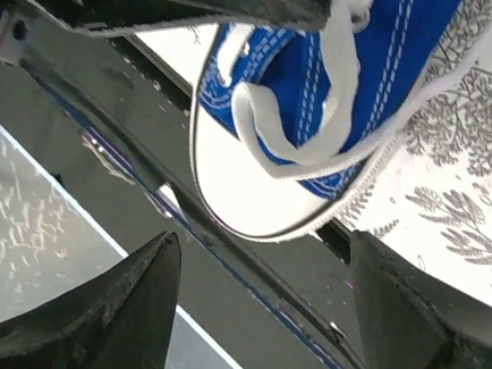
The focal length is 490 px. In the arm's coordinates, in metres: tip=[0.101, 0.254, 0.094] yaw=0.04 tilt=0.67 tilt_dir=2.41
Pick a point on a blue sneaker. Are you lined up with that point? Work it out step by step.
Blue sneaker: pixel (303, 107)
Where the gripper would land if it went straight down: (328, 178)
Error right in the picture ≈ -0.009 m
Error up in the picture ≈ 0.028 m
Picture right, in the arm's axes = (cos(yaw), sin(yaw)) = (cos(0.04), sin(0.04)) = (0.999, 0.040)
Picture up, in the arm's axes = (-sin(yaw), cos(yaw)) = (-0.040, 0.999)
Move = error right × picture right + error up × picture up = -0.009 × (0.999, 0.040) + 0.028 × (-0.040, 0.999) = (-0.010, 0.028) m
New position = tip + move = (0.101, 0.254) + (-0.010, 0.028) = (0.091, 0.282) m
Distance to move = √((-0.010)² + 0.028²) = 0.030 m
Lined up (within 0.02 m)? 0.030 ≥ 0.02, so no
